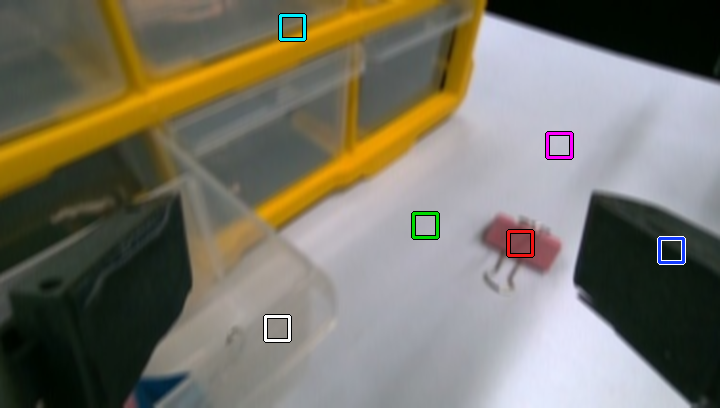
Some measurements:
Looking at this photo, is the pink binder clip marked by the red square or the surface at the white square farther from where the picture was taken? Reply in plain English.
The pink binder clip marked by the red square is deeper.
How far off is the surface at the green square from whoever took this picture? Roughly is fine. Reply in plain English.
About 278mm.
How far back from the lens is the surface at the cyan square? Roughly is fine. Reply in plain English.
Maybe 201mm.
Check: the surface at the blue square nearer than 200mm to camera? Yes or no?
Yes
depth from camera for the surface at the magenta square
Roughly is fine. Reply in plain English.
Depth: 352mm.
